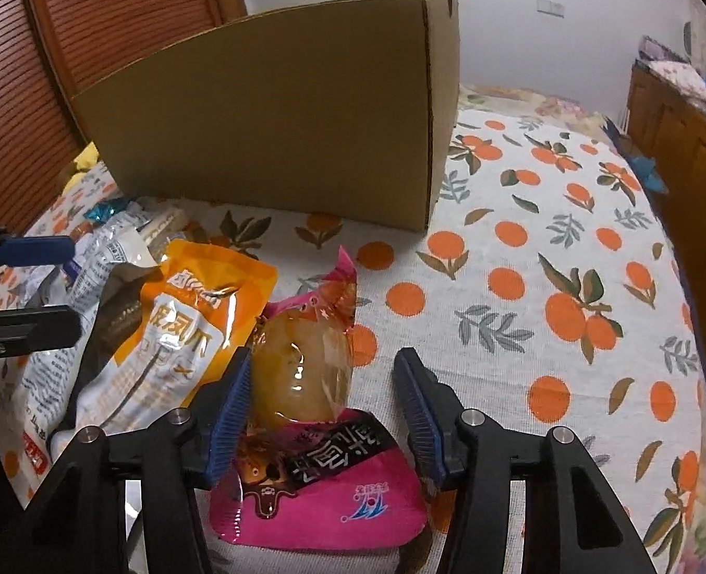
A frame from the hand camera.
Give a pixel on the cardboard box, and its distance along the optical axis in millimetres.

(280, 115), 141 millimetres

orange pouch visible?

Yes.

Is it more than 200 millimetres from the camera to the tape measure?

Not visible.

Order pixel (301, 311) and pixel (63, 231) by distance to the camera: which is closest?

Pixel (301, 311).

